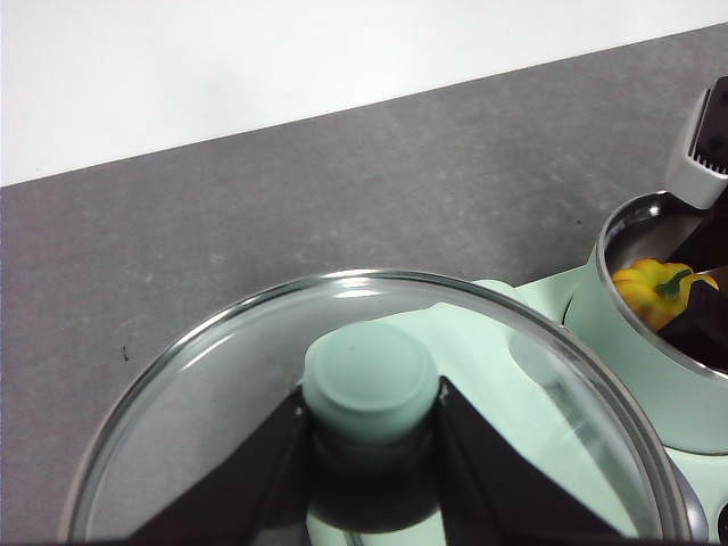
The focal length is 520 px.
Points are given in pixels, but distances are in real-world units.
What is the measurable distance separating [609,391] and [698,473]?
236mm

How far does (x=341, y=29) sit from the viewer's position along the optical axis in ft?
1.968

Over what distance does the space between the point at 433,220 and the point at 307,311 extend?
0.385 meters

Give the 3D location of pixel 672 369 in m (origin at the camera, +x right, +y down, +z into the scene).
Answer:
(0.168, 0.054, 0.292)

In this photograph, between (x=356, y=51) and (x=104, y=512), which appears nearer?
(x=104, y=512)

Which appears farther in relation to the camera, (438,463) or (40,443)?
(40,443)

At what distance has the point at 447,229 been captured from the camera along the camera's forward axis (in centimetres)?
53.9

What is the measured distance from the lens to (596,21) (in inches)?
28.64

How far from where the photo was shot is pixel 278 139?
0.646 m

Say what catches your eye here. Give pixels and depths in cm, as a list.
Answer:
- steamer (637, 364): 31.2 cm
- pumpkin (648, 286): 35.6 cm

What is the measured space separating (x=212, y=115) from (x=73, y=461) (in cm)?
40.5

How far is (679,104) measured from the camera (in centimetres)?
67.9

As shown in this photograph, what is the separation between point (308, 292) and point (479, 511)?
0.117m

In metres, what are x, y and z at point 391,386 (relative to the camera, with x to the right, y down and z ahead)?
(0.004, 0.021, 0.097)

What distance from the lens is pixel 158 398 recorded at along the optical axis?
15.8 centimetres

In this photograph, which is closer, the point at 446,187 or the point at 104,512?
the point at 104,512

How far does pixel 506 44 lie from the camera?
70.3 cm

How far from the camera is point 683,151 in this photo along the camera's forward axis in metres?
0.289
